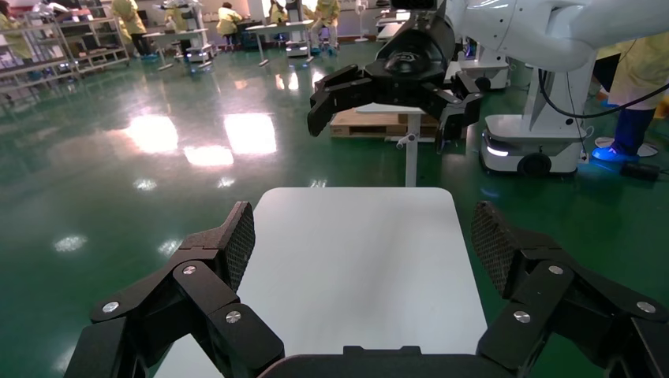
How far does the camera sit from pixel column 395, row 287 (centimetres)? Leave out the unit. -> 71
Estimate how far from the lens pixel column 594, row 187 is. [centimetres] Leave out the unit. -> 198
Work out how far pixel column 523, row 122 is from the camera's viewpoint. [centimetres] Leave out the unit. -> 199
Give the depth of pixel column 594, row 206 relative to the camera. [centimetres] Leave out the unit. -> 183
Between pixel column 221, row 213 and pixel column 334, row 336, which is nearer the lens? -> pixel column 334, row 336
Estimate depth: pixel column 574, row 138. [centimetres] Leave out the unit. -> 184
how far is pixel column 574, row 138 from pixel column 334, row 336 in real life
[centimetres] Leave out the unit. -> 186
